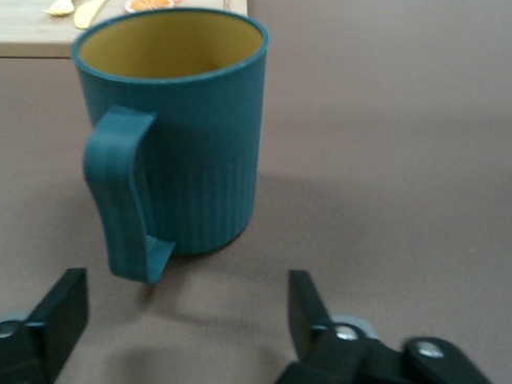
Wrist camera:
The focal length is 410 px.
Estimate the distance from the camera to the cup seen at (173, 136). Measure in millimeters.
150 mm
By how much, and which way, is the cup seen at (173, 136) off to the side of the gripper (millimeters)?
4 mm left
